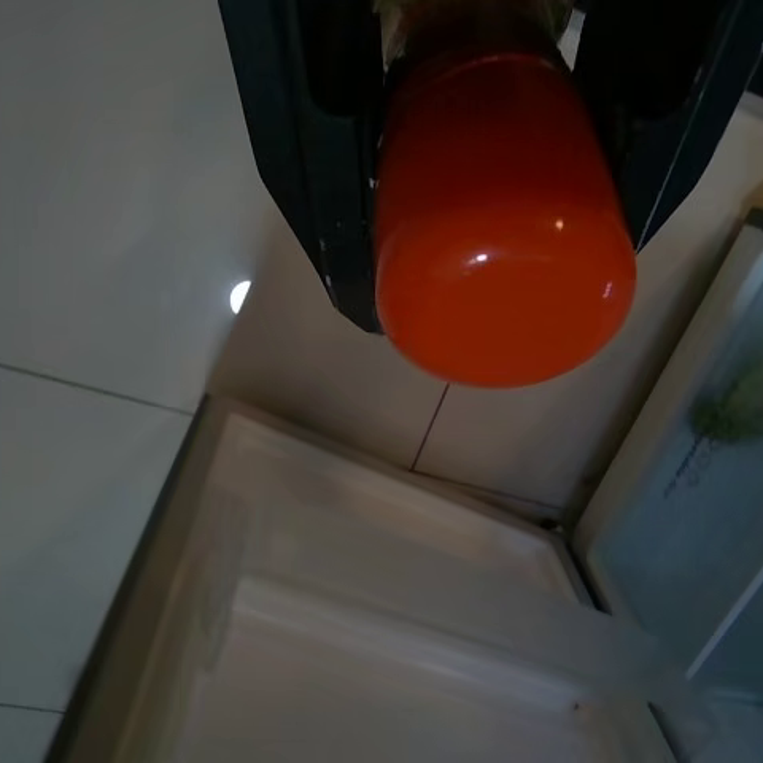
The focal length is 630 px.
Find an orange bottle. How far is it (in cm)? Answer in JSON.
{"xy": [503, 224], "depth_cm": 5.8}
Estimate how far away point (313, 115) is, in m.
0.064
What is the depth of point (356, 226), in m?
0.073
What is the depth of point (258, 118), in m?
0.066
